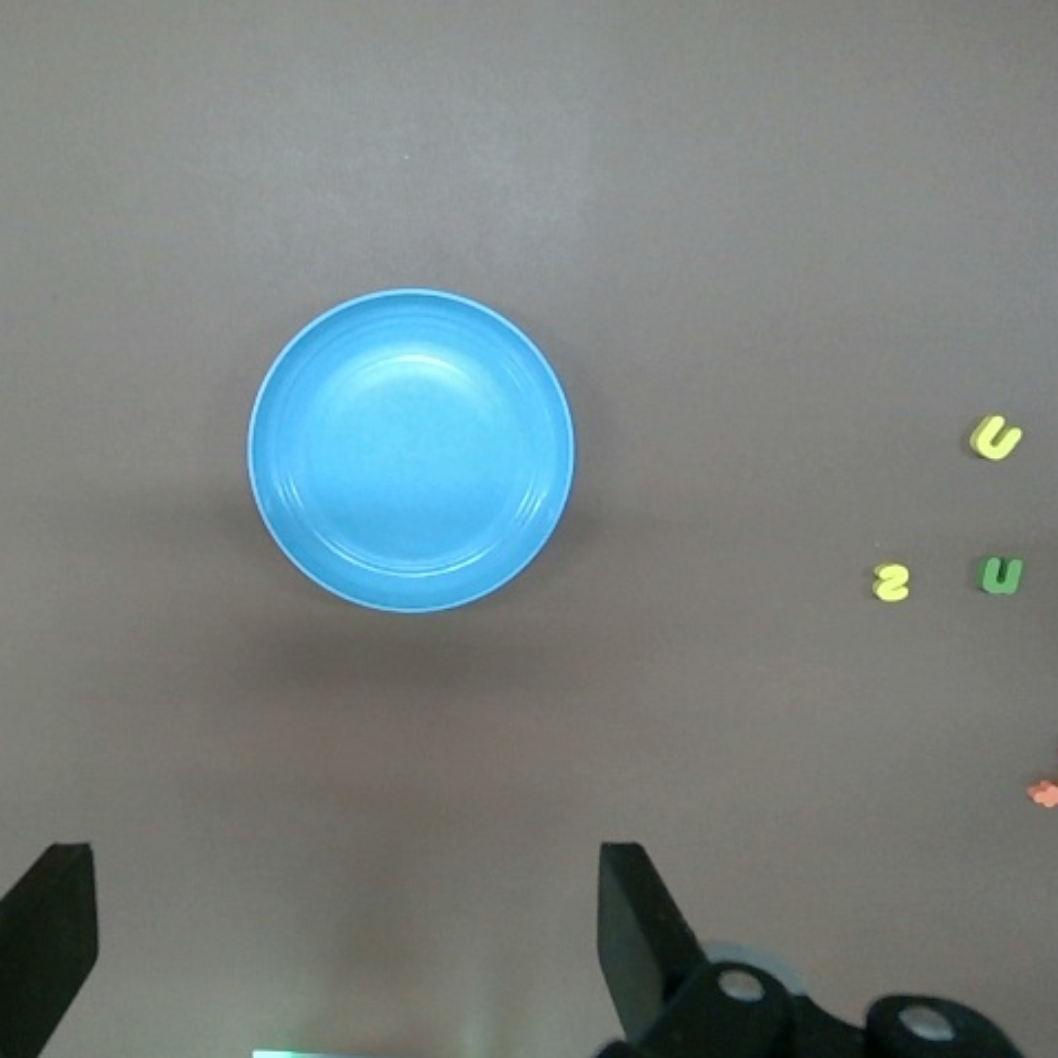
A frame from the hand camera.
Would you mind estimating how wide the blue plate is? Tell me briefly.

The estimated width of the blue plate is 7.7 inches.

